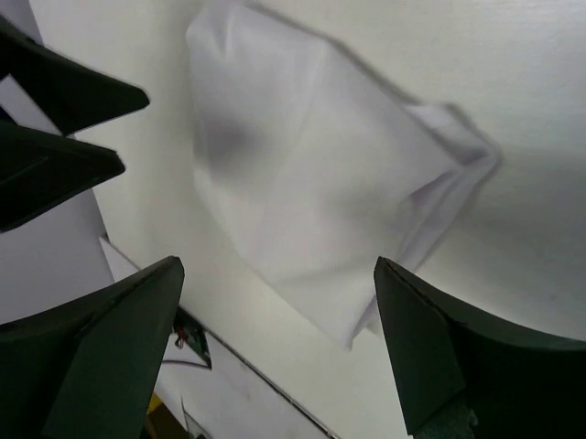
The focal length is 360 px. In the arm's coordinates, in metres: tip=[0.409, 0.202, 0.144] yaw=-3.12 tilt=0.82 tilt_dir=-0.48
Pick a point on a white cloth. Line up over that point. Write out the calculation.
White cloth: at (324, 174)
Spot straight below the gripper: (421, 179)
Error right in the image ~ -0.077 m
Error up in the image ~ -0.018 m
Image right, in the arm's axes = (cos(yaw), sin(yaw)) = (cos(-3.12), sin(-3.12)) = (-1.000, -0.022)
Image up, in the arm's axes = (-sin(yaw), cos(yaw)) = (0.022, -1.000)
Move = error right * image right + error up * image up = -0.077 * (-1.000, -0.022) + (-0.018) * (0.022, -1.000) = (0.077, 0.020) m
Target = tip + move = (0.409, 0.202) + (0.077, 0.020) = (0.486, 0.222) m
Length of the move = sqrt(0.077**2 + 0.020**2) = 0.080 m
Already lined up (within 0.02 m)? 0.080 >= 0.02, so no
